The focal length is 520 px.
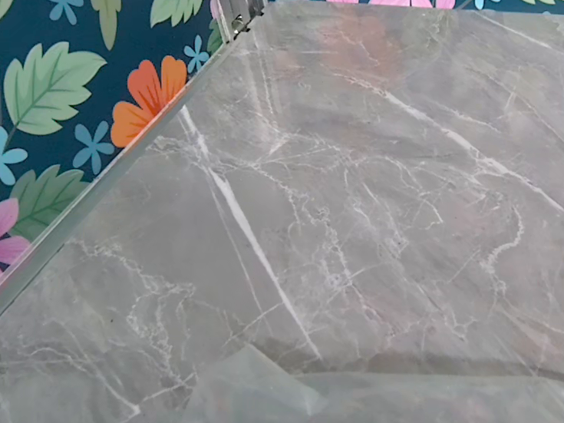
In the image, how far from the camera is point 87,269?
281mm

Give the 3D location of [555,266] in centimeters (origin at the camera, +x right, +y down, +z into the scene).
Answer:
(12.4, 2.4, 21.3)

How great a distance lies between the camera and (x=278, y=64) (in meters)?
0.391

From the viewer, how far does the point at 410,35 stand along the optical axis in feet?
1.268

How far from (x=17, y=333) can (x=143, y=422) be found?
8.2 centimetres

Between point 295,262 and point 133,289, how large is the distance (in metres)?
0.075

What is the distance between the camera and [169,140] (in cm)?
34.8

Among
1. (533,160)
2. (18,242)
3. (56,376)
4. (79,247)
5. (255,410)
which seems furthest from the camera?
(18,242)

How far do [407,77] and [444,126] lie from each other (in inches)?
2.43

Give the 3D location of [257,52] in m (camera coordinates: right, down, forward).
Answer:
(-0.015, -0.116, 0.411)

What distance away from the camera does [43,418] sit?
22.8cm

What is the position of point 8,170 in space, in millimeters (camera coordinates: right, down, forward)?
(-159, -25, 360)

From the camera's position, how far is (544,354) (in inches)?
7.36

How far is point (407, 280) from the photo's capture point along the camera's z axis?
0.228m

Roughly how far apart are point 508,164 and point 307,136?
124mm

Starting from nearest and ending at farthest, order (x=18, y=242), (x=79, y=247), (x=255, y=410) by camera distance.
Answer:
(x=255, y=410), (x=79, y=247), (x=18, y=242)

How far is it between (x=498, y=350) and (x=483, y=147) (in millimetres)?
125

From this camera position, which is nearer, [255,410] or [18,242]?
[255,410]

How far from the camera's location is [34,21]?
1.179 ft

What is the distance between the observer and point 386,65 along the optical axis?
14.28 inches

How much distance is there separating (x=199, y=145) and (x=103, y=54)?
0.402 feet
